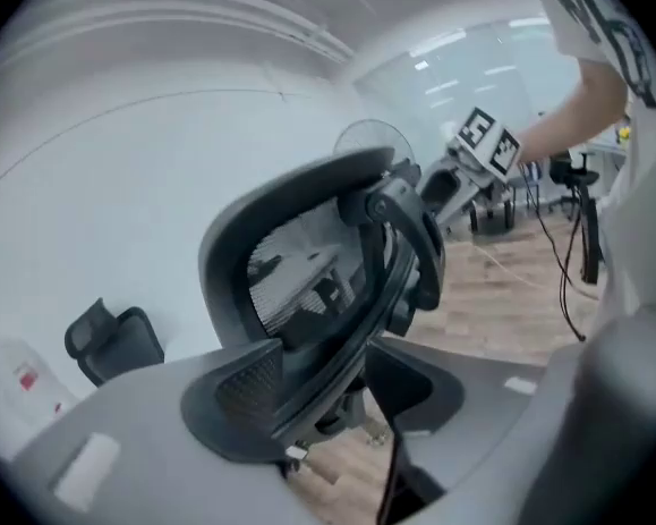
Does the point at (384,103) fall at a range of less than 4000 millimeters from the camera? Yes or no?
Yes.
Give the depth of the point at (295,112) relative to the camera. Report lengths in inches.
54.2 inches.
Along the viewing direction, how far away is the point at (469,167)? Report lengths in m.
0.194 meters.
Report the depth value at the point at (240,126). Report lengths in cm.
99.0 centimeters.
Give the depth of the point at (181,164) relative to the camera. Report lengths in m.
0.735 meters.
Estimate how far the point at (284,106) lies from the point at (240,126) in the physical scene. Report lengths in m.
0.645 meters.
